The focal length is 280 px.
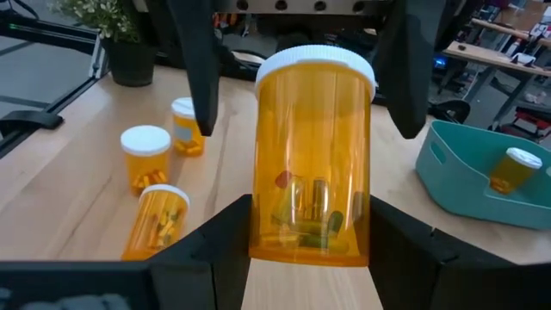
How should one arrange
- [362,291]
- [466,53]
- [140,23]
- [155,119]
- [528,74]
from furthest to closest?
1. [528,74]
2. [466,53]
3. [155,119]
4. [362,291]
5. [140,23]

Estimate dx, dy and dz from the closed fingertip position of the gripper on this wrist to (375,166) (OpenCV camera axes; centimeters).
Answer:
(14.6, -0.2, 33.3)

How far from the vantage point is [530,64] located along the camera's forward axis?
8.022ft

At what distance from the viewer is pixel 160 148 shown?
26.7cm

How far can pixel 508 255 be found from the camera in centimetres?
34.4

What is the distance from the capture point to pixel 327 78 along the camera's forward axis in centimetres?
8.8

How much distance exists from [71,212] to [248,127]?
0.865 feet

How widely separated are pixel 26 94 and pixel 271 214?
2380mm

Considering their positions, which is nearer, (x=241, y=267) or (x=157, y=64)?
(x=241, y=267)

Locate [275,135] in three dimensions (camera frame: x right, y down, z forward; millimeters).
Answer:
(-1, -7, 90)

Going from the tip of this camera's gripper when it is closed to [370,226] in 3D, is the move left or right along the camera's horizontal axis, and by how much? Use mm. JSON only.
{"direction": "right", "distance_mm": 20}

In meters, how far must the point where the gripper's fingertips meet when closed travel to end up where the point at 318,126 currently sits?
0.04

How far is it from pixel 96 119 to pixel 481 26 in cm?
415.4

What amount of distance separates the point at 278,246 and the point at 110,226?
0.793ft

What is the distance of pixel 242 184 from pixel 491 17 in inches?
178.68

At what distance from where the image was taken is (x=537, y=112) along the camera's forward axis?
9.498 feet

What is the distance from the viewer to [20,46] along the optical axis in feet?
7.50

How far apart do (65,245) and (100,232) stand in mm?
27

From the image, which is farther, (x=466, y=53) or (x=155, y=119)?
(x=466, y=53)

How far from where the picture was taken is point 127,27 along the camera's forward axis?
0.38 m

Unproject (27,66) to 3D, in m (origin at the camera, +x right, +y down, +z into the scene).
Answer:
(-1.869, -0.668, 2.063)

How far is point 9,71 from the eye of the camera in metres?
1.96

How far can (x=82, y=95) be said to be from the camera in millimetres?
428

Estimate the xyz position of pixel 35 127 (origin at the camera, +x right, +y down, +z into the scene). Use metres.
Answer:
(-0.302, -0.036, 0.345)

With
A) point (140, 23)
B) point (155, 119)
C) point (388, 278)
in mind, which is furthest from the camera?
point (155, 119)

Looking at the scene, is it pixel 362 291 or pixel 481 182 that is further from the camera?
pixel 481 182

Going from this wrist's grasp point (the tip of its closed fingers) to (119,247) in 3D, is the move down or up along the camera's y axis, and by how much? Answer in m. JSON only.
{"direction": "down", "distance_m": 0.062}
